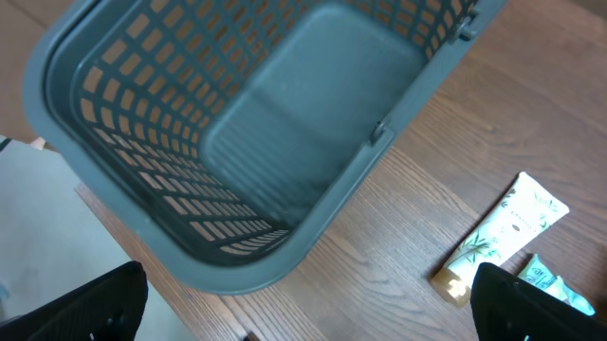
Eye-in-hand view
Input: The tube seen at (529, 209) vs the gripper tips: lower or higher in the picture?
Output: In the picture, the tube seen at (529, 209) appears higher than the gripper tips.
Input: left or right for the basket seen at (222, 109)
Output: Looks like left.
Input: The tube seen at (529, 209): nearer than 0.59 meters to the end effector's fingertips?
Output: yes
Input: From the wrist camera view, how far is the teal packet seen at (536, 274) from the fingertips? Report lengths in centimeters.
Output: About 44.3 centimeters straight-line.
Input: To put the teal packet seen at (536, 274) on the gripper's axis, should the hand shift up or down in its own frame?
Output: Go down.
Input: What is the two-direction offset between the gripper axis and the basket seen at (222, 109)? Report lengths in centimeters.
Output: It's 13.5 centimeters left and 5.7 centimeters down.
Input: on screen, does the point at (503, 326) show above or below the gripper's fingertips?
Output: In the 2D image, the point at (503, 326) is below the gripper's fingertips.
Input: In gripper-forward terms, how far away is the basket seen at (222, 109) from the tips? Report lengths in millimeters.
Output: The basket seen at (222, 109) is 423 millimeters ahead.
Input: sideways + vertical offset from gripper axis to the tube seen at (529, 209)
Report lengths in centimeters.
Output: It's 30.8 centimeters right and 15.9 centimeters down in the gripper's frame.
